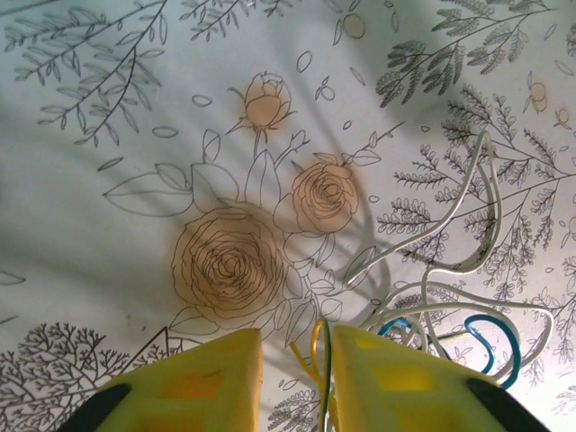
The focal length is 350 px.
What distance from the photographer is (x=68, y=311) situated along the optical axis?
0.103m

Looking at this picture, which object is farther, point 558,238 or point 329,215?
point 558,238

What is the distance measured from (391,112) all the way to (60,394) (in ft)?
0.483

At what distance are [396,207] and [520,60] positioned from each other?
0.095 meters

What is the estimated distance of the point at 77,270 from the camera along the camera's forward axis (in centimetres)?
10.3

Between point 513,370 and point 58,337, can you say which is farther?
point 513,370

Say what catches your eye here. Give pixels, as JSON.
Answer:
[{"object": "cables", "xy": [427, 308]}]

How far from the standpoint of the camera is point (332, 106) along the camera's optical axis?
0.423ft

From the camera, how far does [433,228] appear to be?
0.477ft

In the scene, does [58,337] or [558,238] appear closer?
[58,337]

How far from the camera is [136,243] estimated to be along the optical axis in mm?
108

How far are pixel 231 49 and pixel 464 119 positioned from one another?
10.1 centimetres

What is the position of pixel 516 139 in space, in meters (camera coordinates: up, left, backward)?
(0.036, -0.104, -0.160)

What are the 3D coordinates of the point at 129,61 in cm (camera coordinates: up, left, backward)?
(4.7, 4.9, -10.6)

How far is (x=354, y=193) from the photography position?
13.3 cm

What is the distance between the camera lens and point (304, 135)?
0.125 meters

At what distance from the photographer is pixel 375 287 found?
13.7 cm

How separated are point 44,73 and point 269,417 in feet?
0.431
